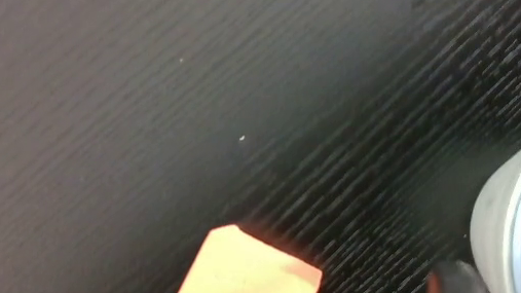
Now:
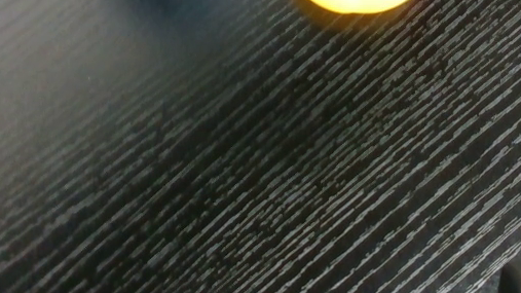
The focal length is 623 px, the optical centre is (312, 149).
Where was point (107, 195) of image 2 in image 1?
out of view
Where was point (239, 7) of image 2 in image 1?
out of view
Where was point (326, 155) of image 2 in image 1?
out of view
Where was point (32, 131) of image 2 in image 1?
out of view
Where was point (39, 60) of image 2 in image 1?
out of view
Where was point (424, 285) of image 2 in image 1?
out of view
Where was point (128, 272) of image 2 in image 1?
out of view
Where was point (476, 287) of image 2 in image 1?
out of view
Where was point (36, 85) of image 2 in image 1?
out of view
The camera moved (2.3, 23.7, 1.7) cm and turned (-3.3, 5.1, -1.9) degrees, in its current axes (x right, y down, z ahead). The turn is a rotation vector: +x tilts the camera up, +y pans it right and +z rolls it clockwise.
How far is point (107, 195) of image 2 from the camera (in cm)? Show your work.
Match in image 1: out of view, so can't triangulate
Estimated depth ≈ 18.6 cm
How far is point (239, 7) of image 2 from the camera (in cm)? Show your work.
Match in image 1: out of view, so can't triangulate
Estimated depth ≈ 19.3 cm
